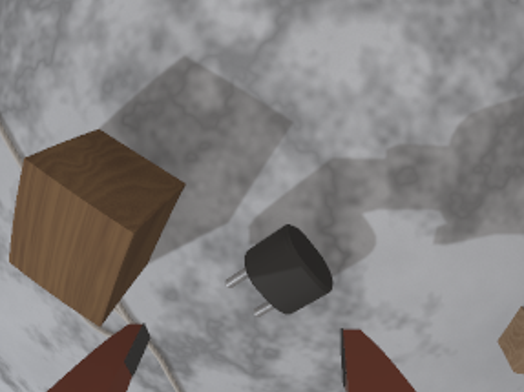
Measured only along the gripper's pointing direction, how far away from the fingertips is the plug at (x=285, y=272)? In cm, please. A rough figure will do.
2 cm forward.

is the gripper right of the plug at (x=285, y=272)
No

